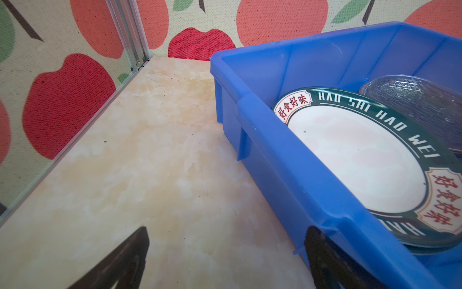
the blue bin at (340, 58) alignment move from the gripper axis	right 183 mm and up 83 mm
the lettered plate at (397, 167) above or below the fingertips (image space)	above
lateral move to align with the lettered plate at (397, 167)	right 180 mm
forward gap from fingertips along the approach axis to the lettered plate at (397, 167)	76 mm
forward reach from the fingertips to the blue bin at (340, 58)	219 mm
